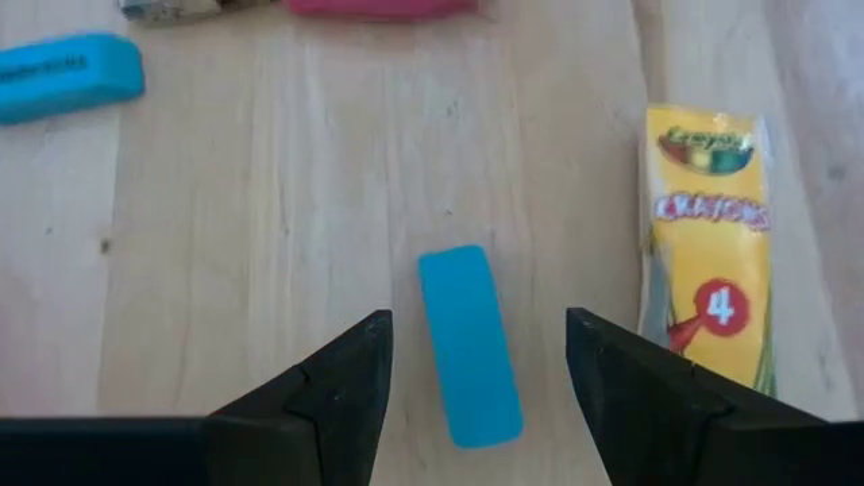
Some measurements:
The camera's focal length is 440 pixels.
the crayon packet sideways distance from gripper: 73 millimeters to the right
fingertips to the eraser: 26 millimeters
Hand cam up/down from the tool axis for the crayon packet: Up
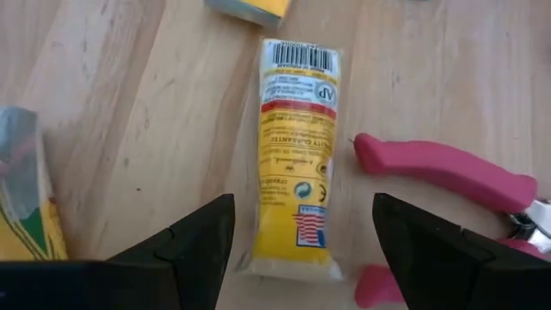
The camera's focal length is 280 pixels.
the yellow packet sideways distance from gripper: 5 millimeters to the left
Hand cam up/down from the tool axis for the yellow packet: Up
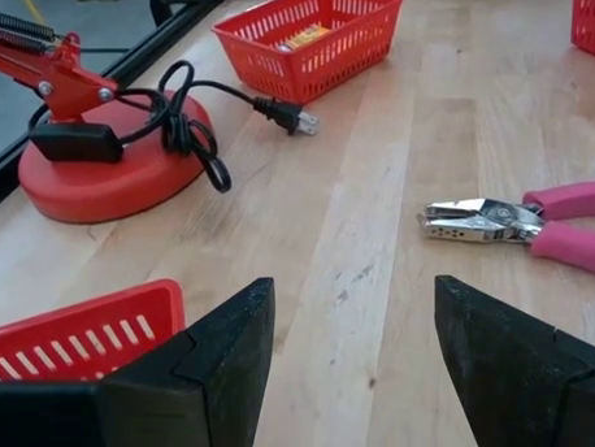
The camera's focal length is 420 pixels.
the mid-table pliers at (582,247) sideways distance from gripper: 129 millimeters to the right
